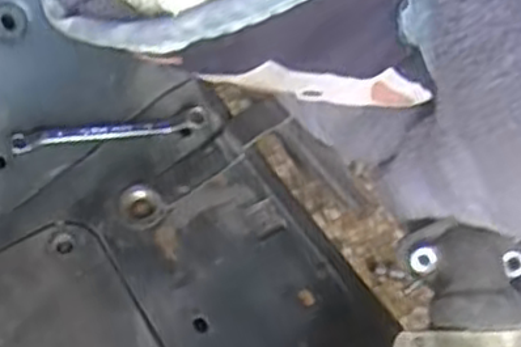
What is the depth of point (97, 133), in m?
0.63
